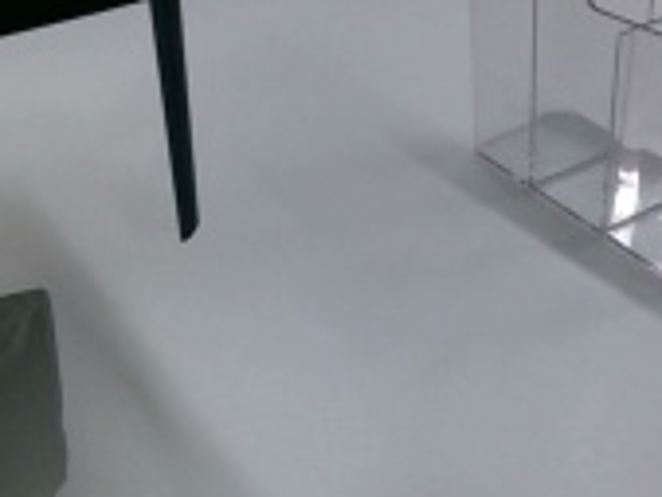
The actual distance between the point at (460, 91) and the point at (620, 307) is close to 7 in.
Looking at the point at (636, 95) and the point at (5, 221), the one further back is the point at (5, 221).
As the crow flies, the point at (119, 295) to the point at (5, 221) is 3 in.
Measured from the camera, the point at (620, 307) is 11 in away.
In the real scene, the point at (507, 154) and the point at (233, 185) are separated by 5 in, point to point.
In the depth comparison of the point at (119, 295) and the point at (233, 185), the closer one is the point at (119, 295).
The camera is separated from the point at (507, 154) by 14 in.
